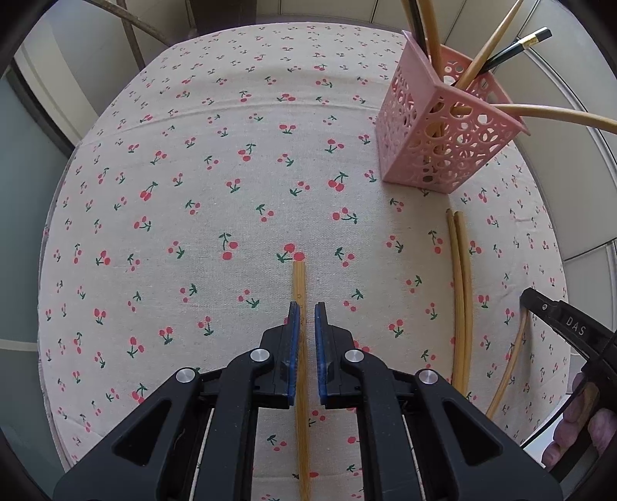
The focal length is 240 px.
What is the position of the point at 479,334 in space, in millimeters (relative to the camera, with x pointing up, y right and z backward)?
(-65, 135, -145)

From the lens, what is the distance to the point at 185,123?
6.98 inches

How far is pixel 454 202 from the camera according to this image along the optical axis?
0.579 ft

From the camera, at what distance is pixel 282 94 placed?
7.63 inches

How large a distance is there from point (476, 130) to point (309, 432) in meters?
0.21

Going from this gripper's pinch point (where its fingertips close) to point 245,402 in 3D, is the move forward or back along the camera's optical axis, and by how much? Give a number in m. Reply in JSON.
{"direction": "back", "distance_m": 0.077}

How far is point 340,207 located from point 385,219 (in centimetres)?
3.4

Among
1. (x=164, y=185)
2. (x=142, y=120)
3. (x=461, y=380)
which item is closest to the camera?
(x=461, y=380)

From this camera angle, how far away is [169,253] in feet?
0.47

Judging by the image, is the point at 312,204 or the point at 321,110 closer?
the point at 312,204

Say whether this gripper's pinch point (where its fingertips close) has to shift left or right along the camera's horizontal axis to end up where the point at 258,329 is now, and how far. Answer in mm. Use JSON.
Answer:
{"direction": "left", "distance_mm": 29}

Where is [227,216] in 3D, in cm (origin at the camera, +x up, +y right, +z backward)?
(2.4, -5.5, -15.5)

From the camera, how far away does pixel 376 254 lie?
15.6cm

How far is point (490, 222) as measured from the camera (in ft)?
0.58

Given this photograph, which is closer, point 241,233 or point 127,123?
point 241,233

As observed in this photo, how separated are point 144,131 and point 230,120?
96 millimetres

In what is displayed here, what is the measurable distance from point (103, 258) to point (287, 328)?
16.1 cm

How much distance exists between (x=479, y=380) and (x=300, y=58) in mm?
370

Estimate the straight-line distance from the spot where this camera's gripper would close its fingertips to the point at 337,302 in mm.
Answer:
23

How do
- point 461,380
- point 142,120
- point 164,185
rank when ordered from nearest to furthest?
point 461,380 < point 164,185 < point 142,120

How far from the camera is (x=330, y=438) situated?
4.64 inches

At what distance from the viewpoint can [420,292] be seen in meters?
0.15

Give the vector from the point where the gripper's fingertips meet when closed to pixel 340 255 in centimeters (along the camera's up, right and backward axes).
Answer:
(3.2, 2.1, -2.3)

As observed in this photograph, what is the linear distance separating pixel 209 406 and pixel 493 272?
22.1 centimetres

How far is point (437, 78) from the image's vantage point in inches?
3.16

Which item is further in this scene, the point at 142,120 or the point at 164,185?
the point at 142,120

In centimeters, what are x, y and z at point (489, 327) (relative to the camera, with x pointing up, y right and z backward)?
(-6.2, 14.9, -14.7)
